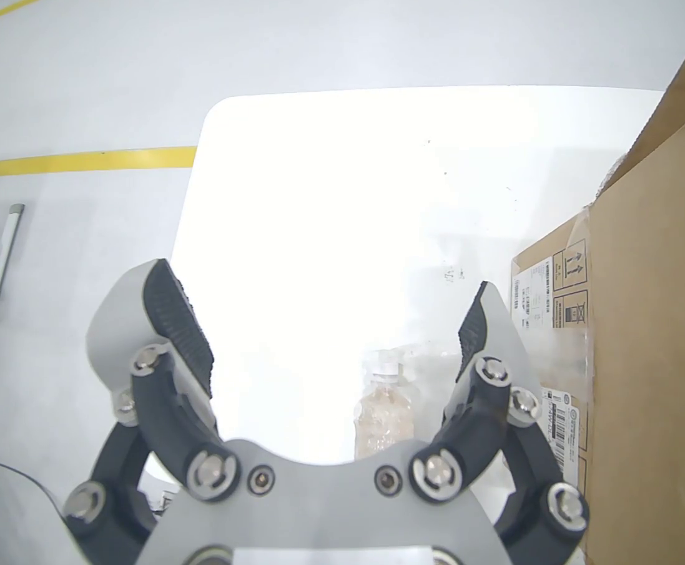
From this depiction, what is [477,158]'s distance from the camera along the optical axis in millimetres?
413

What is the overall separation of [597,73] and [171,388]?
5.342 feet

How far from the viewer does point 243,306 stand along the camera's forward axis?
40.9 cm

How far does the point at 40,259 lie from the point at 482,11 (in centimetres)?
223.8

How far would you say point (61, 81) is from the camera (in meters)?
1.455

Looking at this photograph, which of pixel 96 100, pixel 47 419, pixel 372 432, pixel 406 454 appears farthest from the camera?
pixel 96 100

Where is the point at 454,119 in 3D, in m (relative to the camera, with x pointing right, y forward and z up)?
(0.166, 0.431, 0.239)

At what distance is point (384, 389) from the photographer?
0.344 metres

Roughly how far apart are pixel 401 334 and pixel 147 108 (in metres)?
1.637

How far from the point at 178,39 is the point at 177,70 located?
8.92 inches

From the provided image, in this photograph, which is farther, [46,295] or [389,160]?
[46,295]

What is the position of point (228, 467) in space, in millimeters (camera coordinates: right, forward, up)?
(-25, 63, -40)

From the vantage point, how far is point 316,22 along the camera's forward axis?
128.0 centimetres

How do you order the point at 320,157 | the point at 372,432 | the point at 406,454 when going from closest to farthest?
the point at 406,454 < the point at 372,432 < the point at 320,157

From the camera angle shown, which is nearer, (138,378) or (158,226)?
(138,378)

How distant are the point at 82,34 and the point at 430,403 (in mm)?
2592

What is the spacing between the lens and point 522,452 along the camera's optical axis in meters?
0.082

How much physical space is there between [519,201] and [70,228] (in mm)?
1704

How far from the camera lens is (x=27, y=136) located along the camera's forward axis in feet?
4.602

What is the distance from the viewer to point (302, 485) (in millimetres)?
63

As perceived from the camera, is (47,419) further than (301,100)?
Yes

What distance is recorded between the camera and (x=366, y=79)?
117.9cm

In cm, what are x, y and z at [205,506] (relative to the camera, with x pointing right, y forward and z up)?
(-2.9, 6.1, -4.7)
